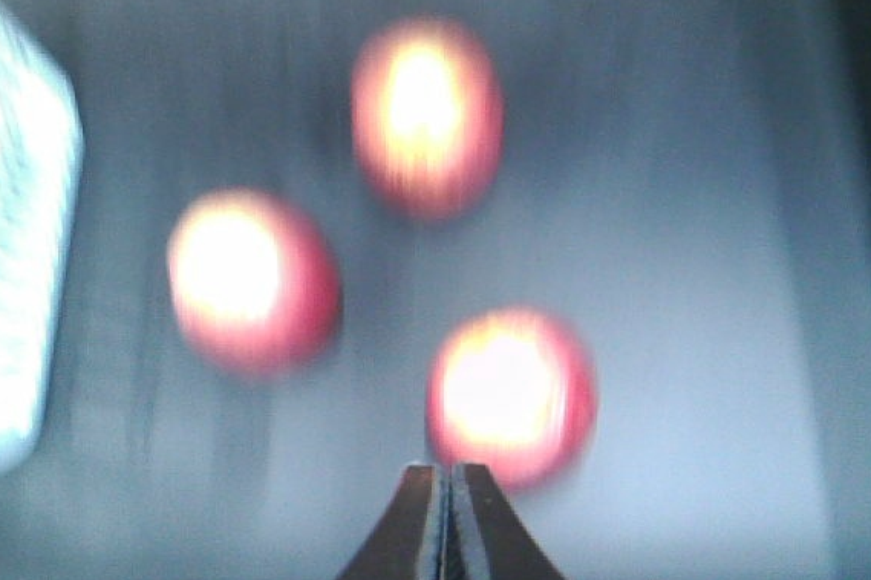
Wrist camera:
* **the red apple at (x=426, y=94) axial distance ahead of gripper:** 0.281 m
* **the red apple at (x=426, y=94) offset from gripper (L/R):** 0.011 m left
